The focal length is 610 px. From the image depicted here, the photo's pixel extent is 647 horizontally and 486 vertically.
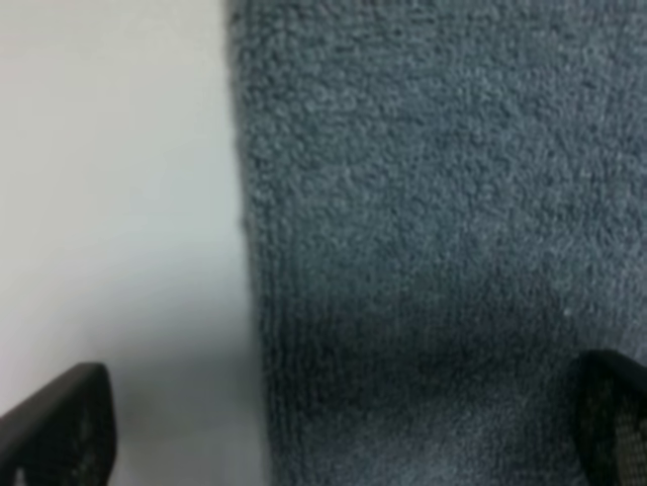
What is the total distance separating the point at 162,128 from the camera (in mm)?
98

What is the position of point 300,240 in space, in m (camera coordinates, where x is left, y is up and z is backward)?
(0.004, 0.001, -0.104)

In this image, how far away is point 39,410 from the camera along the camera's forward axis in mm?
88

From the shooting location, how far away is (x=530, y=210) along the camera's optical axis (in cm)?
10.6

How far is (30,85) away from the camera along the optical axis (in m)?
0.09

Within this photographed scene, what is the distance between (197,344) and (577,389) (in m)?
0.07

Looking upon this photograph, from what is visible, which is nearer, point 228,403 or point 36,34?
point 36,34

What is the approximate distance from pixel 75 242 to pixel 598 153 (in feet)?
0.29

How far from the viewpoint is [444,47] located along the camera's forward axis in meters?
0.10

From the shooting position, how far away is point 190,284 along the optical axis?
0.354 feet

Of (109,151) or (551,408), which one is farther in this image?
(551,408)

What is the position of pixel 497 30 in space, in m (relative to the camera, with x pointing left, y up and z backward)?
(-0.027, 0.033, -0.096)

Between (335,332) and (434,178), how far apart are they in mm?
32

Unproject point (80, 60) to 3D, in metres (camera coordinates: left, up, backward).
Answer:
(0.037, 0.027, -0.093)

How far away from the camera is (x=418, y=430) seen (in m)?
0.12

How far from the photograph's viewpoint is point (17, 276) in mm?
104

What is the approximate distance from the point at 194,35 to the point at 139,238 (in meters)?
0.03

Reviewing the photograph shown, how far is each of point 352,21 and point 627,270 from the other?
65mm

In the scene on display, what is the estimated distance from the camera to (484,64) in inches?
3.84

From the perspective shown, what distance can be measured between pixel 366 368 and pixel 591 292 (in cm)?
4.3
